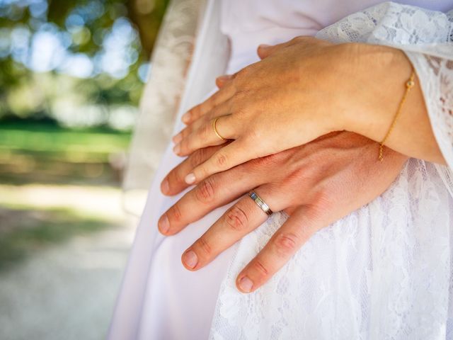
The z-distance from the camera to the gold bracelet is 454 millimeters.
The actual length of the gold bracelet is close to 66 millimeters.
